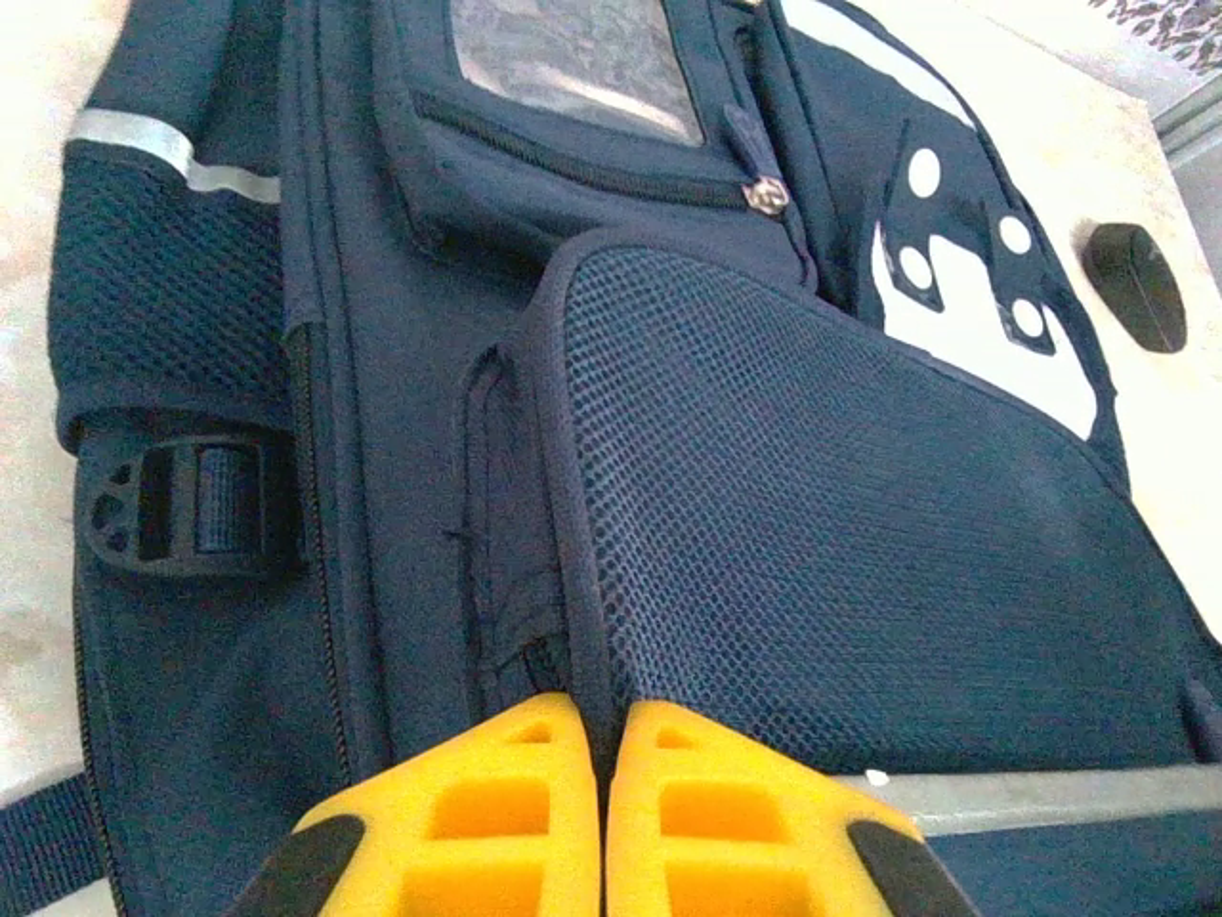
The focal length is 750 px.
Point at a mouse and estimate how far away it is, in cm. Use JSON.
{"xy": [1137, 287], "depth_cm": 47.7}
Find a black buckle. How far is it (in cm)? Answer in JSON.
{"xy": [182, 512], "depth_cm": 15.9}
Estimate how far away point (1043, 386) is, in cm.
25.1
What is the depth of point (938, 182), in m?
0.257
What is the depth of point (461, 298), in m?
0.153
